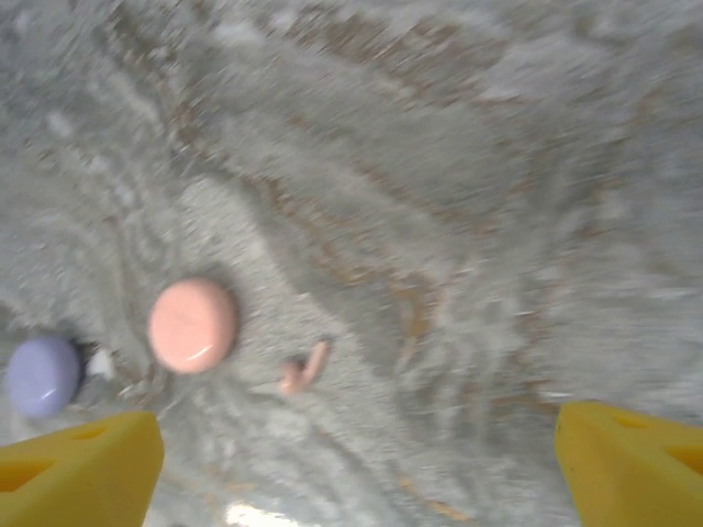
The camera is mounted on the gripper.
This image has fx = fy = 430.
how far point <19, 47> from point <687, 256>
[millimetres] No need to be exact.
Answer: ~462 millimeters
Of point <274, 107> and point <687, 256>, which is a longer way from the camera?
Answer: Point <274, 107>
Give the depth of point <19, 47> relative to the camera. [millimetres] No need to be exact.
Answer: ~338 millimeters
Between point <210, 147> and point <353, 499>, what's closest to the camera?
Answer: Point <353, 499>
Of point <687, 373> and point <511, 71>, which is a longer way from the camera?
Answer: Point <511, 71>
How far is point <353, 499> away from point <687, 373> (millimetres)? No need to be exact.
Answer: ~147 millimeters
